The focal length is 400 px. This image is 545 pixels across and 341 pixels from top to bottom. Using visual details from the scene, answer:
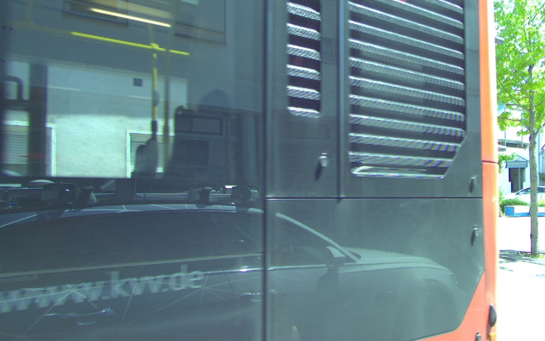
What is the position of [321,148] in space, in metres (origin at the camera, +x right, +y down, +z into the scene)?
(0.23, -0.10, 1.84)

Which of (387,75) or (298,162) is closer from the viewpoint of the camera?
(298,162)

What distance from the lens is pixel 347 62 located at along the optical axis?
5.73ft

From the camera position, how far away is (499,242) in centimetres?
968

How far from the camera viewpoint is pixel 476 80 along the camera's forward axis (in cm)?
229

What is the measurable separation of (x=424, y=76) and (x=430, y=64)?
80mm

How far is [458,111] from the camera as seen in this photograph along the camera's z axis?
2.16 meters

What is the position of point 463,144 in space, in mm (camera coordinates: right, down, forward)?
(1122, -148, 2237)

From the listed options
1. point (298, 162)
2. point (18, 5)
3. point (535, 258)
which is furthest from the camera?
point (535, 258)

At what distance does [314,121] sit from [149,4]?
81 centimetres

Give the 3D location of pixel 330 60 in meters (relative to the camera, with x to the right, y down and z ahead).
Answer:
(0.26, -0.46, 1.71)

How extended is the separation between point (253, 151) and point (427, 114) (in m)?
0.99

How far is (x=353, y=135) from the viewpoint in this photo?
173 centimetres

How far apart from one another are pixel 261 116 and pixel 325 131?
57cm

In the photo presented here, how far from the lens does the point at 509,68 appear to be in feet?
7.57

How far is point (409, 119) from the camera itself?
2.04m

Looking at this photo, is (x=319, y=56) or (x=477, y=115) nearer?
(x=319, y=56)

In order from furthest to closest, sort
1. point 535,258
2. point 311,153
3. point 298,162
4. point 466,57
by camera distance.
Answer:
point 535,258 → point 466,57 → point 311,153 → point 298,162

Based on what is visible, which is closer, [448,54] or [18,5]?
[18,5]

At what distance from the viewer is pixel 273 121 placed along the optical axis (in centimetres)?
204

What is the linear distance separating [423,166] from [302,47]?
0.85m

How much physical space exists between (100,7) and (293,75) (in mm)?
972

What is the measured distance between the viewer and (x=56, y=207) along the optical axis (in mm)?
3248
